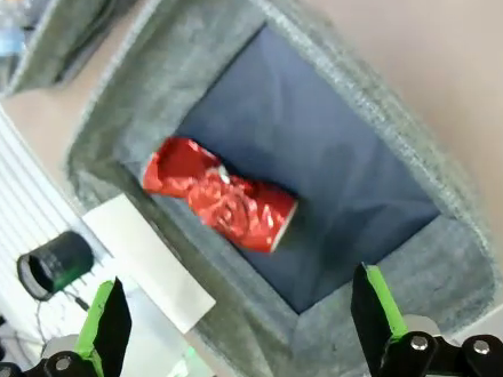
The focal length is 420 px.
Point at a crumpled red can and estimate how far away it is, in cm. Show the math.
Location: (218, 195)
Edges: (150, 157), (284, 231)
Span in the image = √((284 - 150)² + (231 - 157)²) = 153 px
Physical span ≈ 12.5 cm
Depth = focal length × physical span / span in the image = 420 × 12.5 / 153 = 34.3 cm
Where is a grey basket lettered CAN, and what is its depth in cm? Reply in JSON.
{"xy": [373, 101], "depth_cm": 20.6}
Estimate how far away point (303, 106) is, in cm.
31.7
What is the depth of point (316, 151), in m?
0.32
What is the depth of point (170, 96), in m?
0.33
